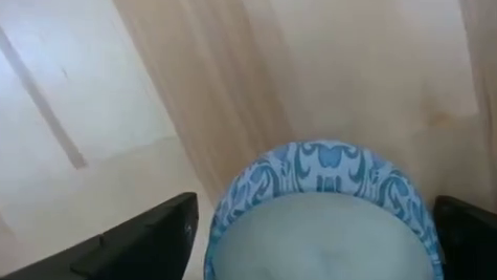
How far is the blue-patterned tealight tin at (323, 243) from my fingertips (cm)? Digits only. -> 1.6
